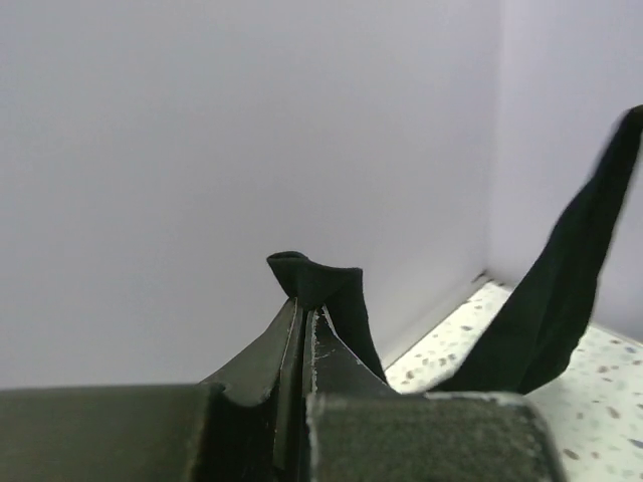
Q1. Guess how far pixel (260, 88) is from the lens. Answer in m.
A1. I'd estimate 0.442 m.

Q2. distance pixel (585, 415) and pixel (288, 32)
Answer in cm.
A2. I get 73.4 cm.

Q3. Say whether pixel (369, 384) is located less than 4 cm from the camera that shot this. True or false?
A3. False.

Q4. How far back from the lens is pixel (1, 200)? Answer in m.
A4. Roughly 0.326 m from the viewpoint.

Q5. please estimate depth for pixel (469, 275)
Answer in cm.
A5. I'd estimate 94.1 cm.

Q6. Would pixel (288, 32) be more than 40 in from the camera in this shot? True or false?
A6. False.

